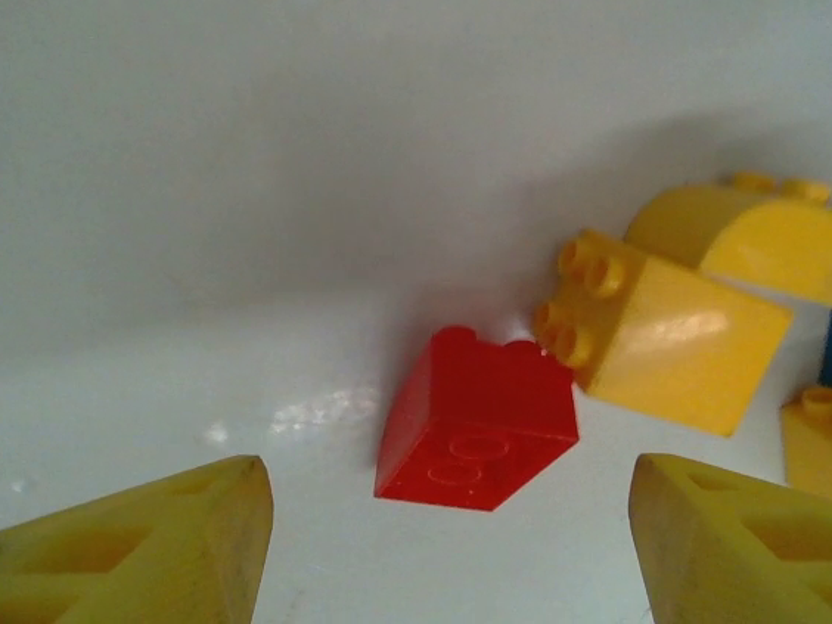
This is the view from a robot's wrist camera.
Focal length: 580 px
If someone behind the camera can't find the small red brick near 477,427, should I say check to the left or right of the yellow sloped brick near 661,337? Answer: left
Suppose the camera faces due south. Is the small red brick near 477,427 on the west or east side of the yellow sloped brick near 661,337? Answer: east
